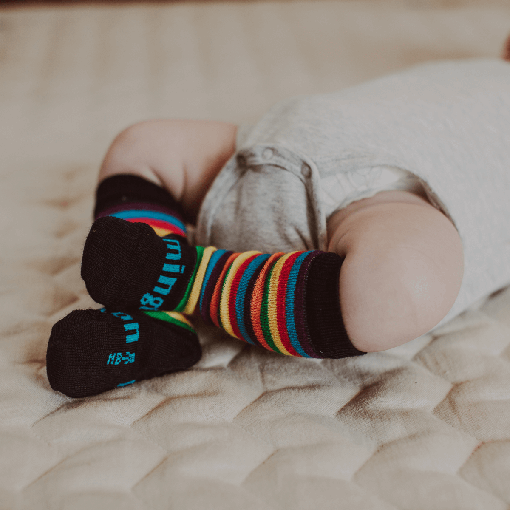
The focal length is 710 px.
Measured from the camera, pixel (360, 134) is 40 cm away.
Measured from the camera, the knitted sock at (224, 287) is 35 cm away.
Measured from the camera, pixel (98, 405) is 33 cm away.
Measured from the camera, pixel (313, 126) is 40 cm away.
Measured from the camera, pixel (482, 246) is 40 cm away.
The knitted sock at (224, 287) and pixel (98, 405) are 8 cm apart.
